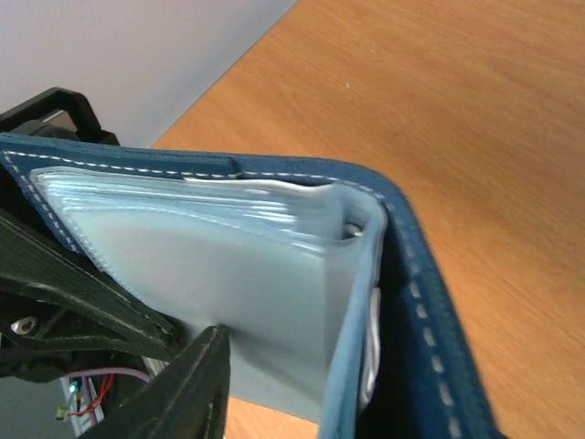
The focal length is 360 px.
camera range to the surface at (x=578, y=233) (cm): 32.3
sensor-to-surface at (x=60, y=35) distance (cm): 48.4
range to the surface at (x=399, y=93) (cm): 45.0
